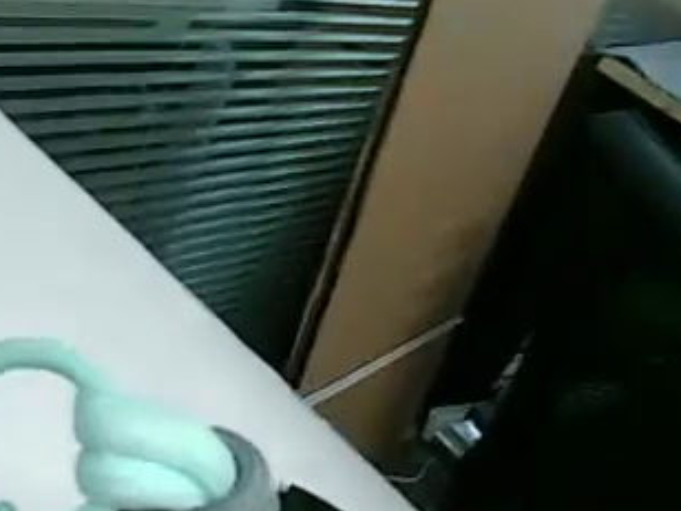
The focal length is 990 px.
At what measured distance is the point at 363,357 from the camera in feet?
4.553

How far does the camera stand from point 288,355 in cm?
136.8

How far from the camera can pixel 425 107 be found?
116.0cm

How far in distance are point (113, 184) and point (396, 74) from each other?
0.333 metres

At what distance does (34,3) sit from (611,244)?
0.498 m

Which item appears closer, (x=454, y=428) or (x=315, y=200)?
(x=454, y=428)

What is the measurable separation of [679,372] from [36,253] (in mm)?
357

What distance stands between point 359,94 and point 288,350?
39.1 centimetres

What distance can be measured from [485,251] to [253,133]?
583 mm

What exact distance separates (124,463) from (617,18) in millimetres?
1493

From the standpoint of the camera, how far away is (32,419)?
458 mm

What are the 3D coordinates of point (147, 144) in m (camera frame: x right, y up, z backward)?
(-0.190, 0.109, -0.979)

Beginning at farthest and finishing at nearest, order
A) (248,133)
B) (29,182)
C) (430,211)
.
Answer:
(430,211) → (248,133) → (29,182)

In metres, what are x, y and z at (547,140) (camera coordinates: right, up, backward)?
(0.301, 0.166, -1.528)

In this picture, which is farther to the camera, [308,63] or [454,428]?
[308,63]

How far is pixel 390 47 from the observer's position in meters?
1.166

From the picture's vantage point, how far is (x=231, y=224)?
3.776 ft

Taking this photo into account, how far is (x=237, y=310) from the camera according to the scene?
127.6cm

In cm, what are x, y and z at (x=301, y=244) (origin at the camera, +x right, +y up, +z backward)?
(-4.9, 1.4, -128.1)

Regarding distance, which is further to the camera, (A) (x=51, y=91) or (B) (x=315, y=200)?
(B) (x=315, y=200)

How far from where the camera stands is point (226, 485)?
0.125m

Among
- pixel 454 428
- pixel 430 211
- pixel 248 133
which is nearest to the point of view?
pixel 454 428

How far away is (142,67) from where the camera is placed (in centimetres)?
91.7
